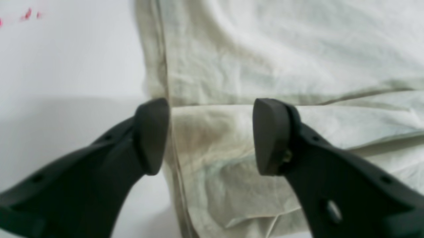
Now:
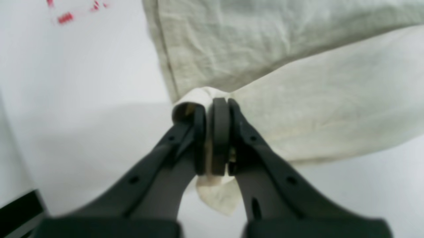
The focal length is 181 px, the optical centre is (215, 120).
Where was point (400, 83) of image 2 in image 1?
hidden
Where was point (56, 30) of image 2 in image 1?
out of view
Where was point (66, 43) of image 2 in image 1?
out of view
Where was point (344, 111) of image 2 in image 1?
hidden
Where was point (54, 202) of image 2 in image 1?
out of view
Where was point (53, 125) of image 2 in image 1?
out of view
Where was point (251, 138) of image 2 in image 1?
on the gripper
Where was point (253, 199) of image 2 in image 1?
on the gripper
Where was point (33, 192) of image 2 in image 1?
out of view
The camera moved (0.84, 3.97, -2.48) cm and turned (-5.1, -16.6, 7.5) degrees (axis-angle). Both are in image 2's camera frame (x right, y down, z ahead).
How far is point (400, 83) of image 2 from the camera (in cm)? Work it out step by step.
In image 1: hidden, so can't triangulate
Estimated depth ~ 13.7 cm
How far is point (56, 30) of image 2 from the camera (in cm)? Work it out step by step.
In image 1: out of view, so can't triangulate
Estimated depth ~ 22.0 cm
